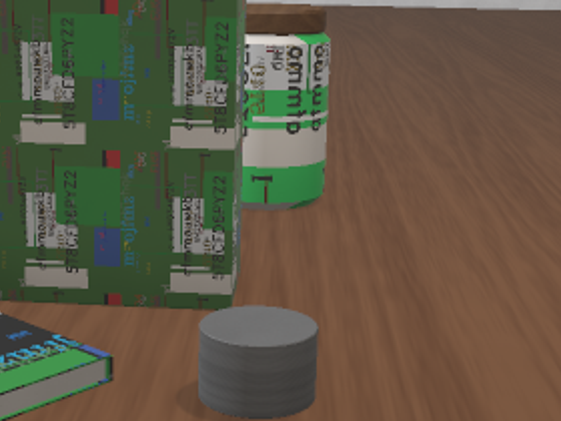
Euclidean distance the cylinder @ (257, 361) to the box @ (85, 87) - 169mm
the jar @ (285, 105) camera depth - 709mm
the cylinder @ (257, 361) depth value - 412mm
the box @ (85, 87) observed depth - 511mm
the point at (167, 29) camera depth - 504mm
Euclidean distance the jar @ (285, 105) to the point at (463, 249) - 145mm
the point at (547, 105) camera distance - 1210mm
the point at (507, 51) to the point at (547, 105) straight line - 552mm
